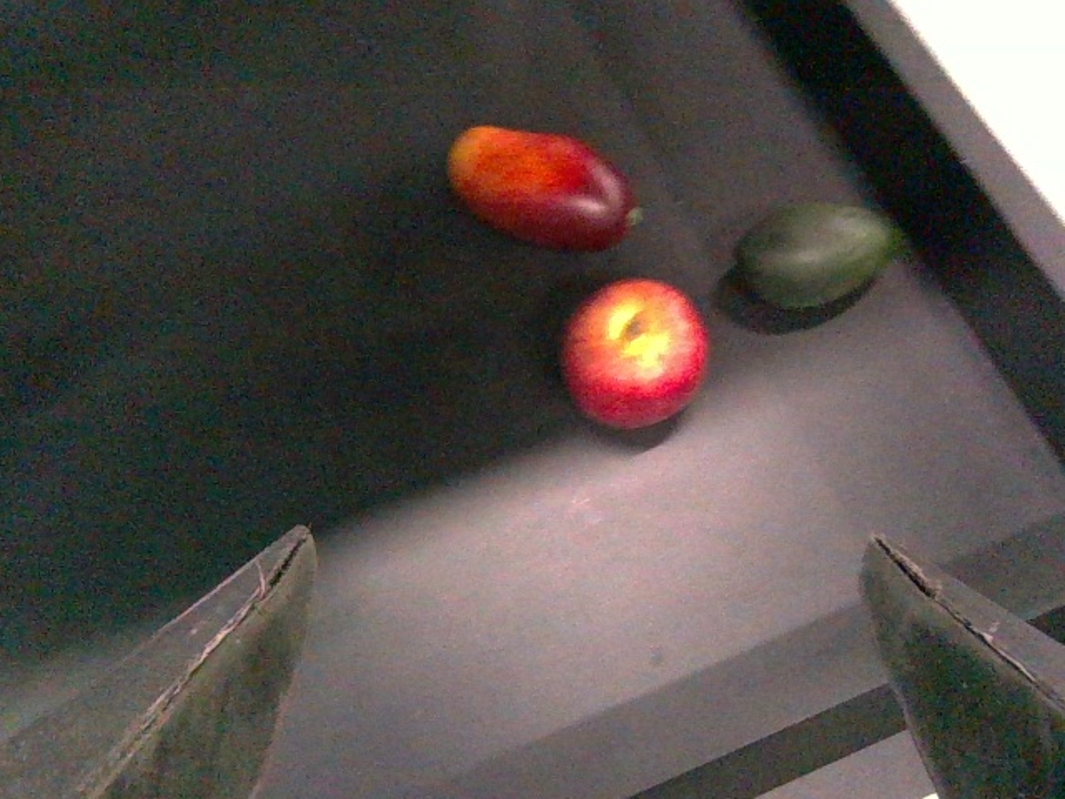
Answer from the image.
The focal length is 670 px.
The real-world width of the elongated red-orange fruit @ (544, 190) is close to 6.8 centimeters.
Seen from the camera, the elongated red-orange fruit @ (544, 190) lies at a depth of 39.7 centimeters.
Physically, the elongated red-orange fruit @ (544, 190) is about 11.8 centimeters in length.
